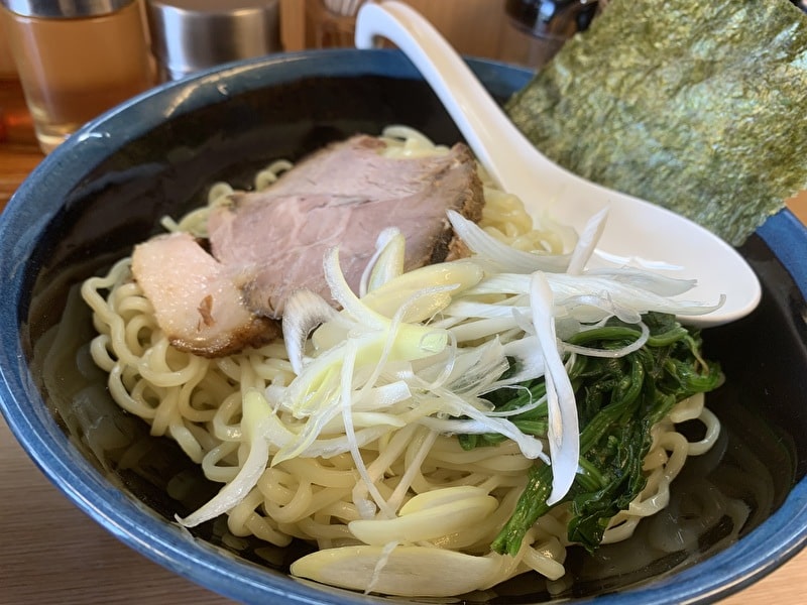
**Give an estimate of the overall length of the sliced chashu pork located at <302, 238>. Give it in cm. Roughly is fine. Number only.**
9

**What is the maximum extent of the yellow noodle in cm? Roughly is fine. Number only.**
16

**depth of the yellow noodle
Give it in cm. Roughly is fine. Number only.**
22

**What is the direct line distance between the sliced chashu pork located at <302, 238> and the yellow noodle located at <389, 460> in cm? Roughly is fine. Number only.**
7

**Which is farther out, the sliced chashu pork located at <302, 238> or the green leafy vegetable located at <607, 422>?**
sliced chashu pork

